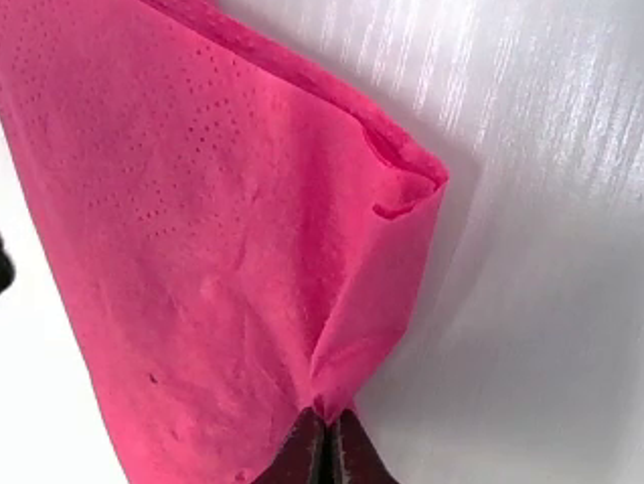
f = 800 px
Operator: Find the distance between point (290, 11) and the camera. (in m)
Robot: Roughly 0.145 m
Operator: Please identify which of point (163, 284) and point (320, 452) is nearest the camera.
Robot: Point (320, 452)
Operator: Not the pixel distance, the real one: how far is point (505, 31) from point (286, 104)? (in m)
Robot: Roughly 0.038 m
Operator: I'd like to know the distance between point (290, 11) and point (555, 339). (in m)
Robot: Roughly 0.073 m
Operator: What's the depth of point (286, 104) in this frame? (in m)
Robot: Roughly 0.139 m
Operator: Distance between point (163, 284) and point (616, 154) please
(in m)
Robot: Roughly 0.087 m
